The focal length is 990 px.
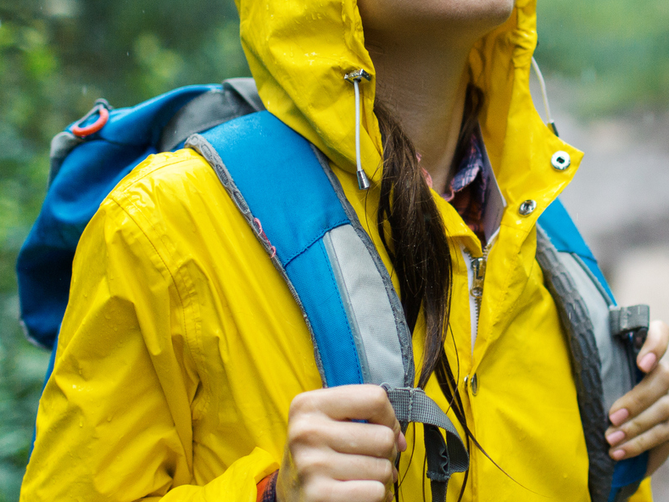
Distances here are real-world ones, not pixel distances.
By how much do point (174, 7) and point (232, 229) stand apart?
9.94 m

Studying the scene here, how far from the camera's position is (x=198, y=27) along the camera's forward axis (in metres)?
10.8

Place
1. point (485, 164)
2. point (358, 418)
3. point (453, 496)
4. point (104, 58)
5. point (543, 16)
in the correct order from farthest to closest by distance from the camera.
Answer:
point (543, 16) → point (104, 58) → point (485, 164) → point (453, 496) → point (358, 418)

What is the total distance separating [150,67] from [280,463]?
204 inches

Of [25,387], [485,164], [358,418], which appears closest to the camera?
[358,418]

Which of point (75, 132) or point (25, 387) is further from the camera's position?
point (25, 387)

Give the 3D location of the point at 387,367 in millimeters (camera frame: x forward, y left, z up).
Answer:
(1282, -72, -149)

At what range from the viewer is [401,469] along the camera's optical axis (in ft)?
4.58

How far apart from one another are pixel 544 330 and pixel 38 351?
312 centimetres

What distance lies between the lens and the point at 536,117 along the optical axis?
1.65 metres

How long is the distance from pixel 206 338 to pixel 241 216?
0.17 metres

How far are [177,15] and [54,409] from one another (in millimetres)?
9812

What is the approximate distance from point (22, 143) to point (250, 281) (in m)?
3.97

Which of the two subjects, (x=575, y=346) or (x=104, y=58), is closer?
(x=575, y=346)

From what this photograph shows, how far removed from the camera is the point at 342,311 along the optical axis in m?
1.29

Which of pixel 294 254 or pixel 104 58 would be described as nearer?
pixel 294 254

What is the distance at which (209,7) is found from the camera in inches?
447

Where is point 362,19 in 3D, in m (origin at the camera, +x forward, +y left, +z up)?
(1.50, -0.05, 0.35)

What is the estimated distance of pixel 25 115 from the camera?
491 centimetres

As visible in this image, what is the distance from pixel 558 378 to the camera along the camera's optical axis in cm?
149

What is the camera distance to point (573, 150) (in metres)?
1.54

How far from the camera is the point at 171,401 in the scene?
1.38m

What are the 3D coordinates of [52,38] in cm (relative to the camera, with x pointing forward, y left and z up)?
(754, 201, 155)
